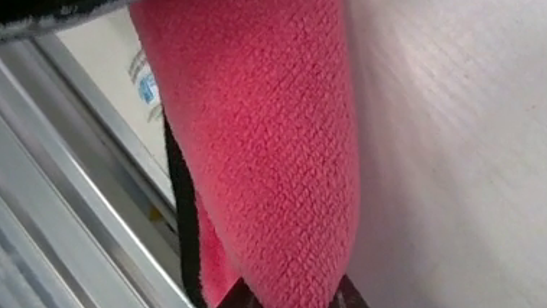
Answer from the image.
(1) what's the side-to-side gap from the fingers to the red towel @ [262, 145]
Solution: Left: 0.7 centimeters.
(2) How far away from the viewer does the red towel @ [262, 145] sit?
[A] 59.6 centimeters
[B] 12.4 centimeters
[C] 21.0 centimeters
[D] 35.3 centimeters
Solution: [B] 12.4 centimeters
